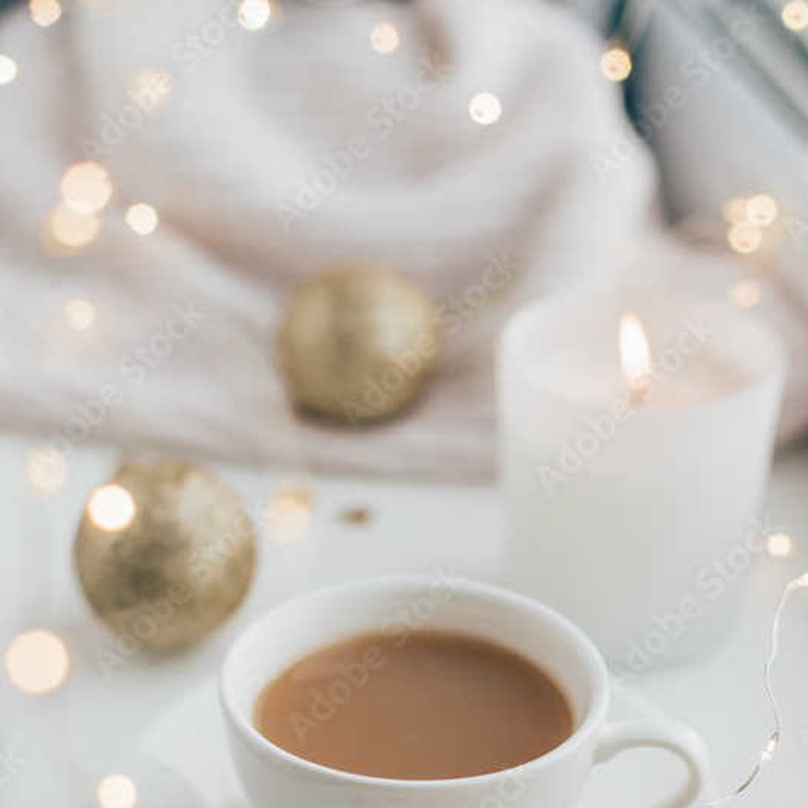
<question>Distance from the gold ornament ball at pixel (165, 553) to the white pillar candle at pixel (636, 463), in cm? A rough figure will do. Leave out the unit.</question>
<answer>14</answer>
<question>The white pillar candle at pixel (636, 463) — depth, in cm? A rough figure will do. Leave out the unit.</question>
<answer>61</answer>
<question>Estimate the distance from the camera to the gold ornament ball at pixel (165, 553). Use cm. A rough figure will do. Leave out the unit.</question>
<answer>62</answer>
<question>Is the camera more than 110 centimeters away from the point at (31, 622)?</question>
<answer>no</answer>
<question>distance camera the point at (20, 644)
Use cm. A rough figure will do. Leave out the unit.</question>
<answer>65</answer>
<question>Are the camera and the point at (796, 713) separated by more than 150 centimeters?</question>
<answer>no</answer>
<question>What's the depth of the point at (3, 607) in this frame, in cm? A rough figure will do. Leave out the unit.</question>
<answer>66</answer>
